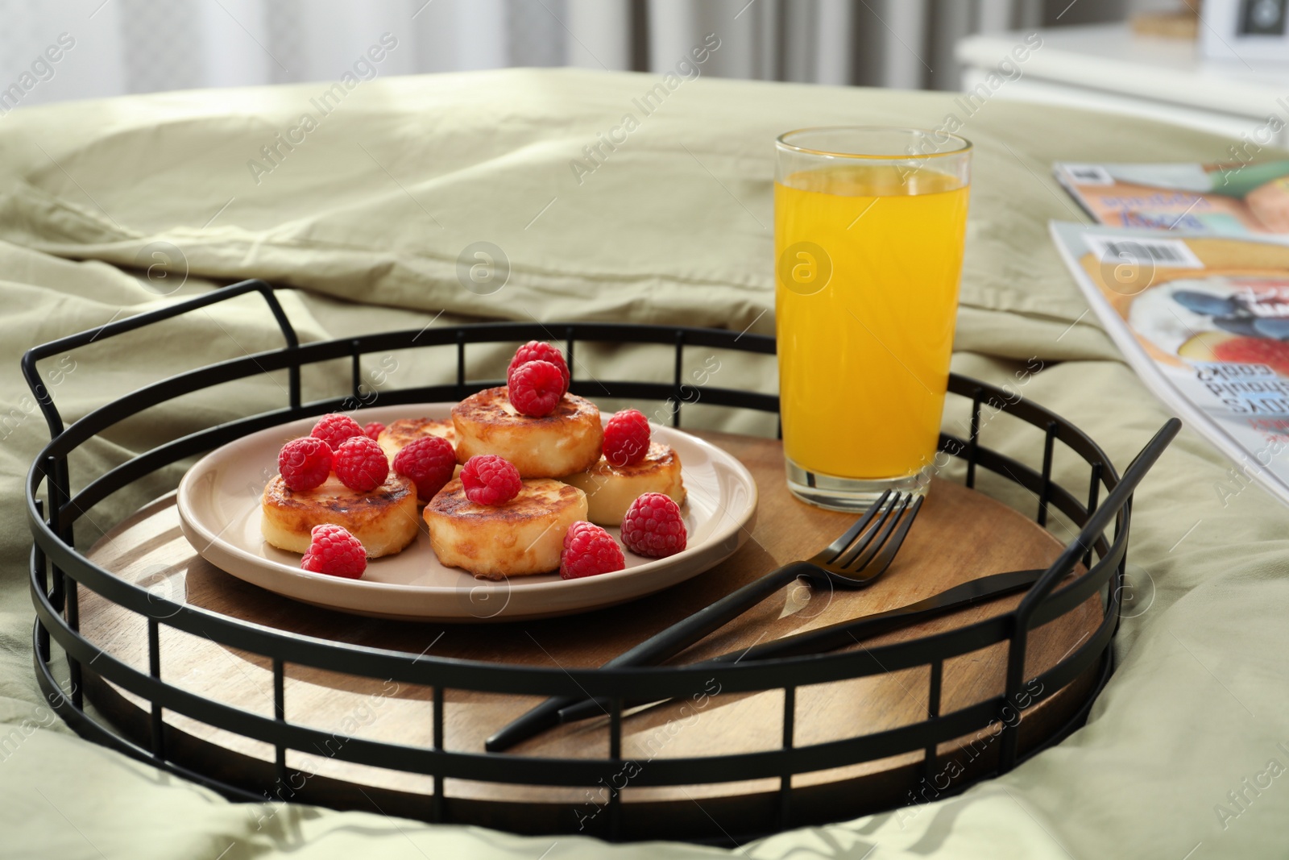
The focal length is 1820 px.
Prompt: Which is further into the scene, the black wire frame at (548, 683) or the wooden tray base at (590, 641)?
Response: The wooden tray base sits farther back.

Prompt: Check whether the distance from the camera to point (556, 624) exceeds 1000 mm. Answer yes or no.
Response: No

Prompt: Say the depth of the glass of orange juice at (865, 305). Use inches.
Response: Estimated at 28.9 in.

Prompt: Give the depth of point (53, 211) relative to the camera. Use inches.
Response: Somewhere near 38.9 in.

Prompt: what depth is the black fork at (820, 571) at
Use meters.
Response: Approximately 0.653 m.

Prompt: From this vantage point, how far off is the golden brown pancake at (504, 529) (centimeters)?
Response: Roughly 62.9 cm from the viewpoint.

